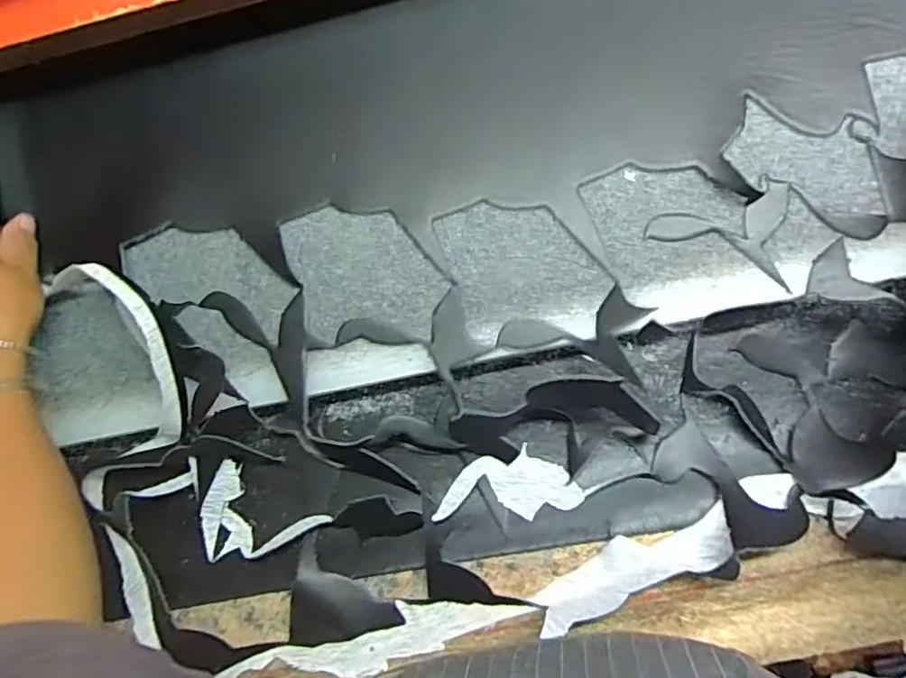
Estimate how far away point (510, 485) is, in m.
0.452
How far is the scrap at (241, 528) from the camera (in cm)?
46.9
